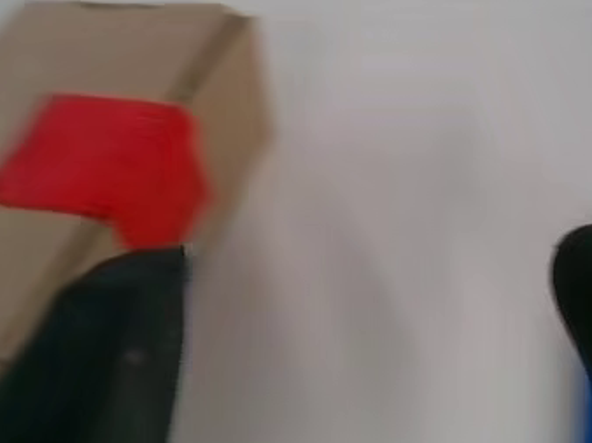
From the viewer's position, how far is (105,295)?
0.076 meters

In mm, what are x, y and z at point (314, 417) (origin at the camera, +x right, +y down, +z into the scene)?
(5, 55, 191)

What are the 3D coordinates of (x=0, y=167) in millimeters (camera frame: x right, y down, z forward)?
(-78, -14, 187)

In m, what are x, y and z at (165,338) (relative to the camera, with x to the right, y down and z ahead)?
(-0.015, 0.014, 0.082)

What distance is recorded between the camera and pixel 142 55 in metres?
0.211

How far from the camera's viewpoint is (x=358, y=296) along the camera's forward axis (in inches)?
8.44

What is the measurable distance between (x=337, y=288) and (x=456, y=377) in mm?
48

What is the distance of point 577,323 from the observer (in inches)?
3.59

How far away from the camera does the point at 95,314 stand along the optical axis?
2.83 inches

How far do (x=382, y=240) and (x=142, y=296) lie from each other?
0.514 feet

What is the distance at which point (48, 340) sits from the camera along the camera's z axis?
0.226 feet

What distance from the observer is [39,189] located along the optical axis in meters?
0.177

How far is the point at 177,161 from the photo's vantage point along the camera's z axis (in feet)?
0.645

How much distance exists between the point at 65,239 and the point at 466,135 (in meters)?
0.148

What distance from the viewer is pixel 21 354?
0.068 m
